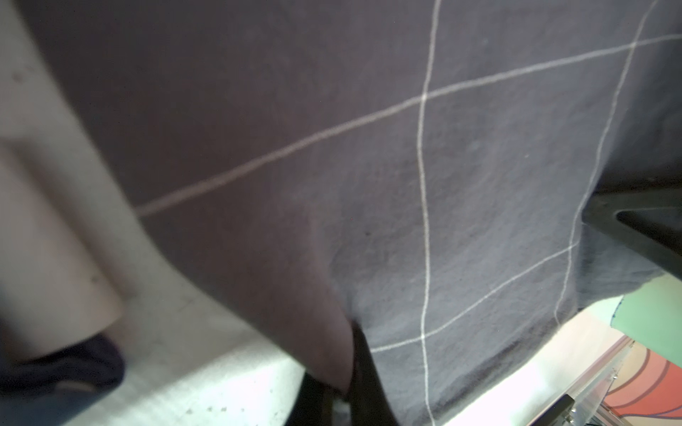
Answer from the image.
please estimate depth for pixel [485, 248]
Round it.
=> As far as I can tell, pixel [485, 248] is 10 cm from the camera.
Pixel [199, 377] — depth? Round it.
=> As far as I can tell, pixel [199, 377] is 8 cm from the camera.
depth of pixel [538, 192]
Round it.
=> From the viewpoint of this photo, pixel [538, 192] is 10 cm away.
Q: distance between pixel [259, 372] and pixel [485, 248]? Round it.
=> A string stretched from pixel [259, 372] to pixel [485, 248] would measure 10 cm.
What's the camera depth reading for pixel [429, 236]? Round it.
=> The camera's distance to pixel [429, 236] comes out to 9 cm.
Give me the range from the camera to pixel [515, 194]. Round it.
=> The camera is separated from pixel [515, 194] by 9 cm.
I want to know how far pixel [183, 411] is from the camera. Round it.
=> Along the camera's viewing axis, pixel [183, 411] is 8 cm out.
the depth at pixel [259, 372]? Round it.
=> Measured from the camera, pixel [259, 372] is 9 cm away.
